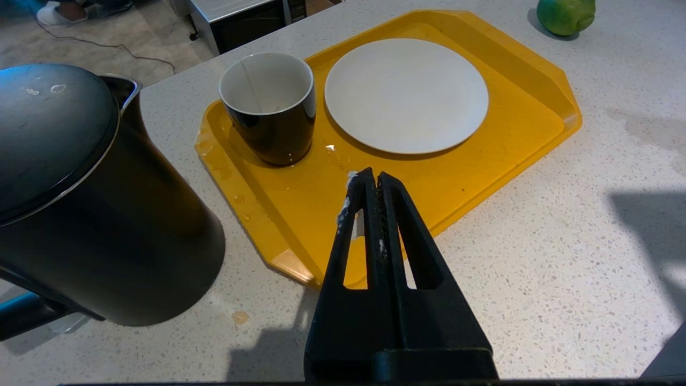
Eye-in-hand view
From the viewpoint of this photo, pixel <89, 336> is 30.9 centimeters away.
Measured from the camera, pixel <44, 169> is 17.6 centimeters away.
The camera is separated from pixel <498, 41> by 47.5 centimeters.
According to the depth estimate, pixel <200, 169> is 40.4 centimeters from the camera.
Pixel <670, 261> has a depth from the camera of 34.0 centimeters.
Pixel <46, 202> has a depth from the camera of 17.3 centimeters.
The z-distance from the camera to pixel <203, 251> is 31.1 centimeters.
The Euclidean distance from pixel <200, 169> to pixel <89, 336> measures 19.5 centimeters.
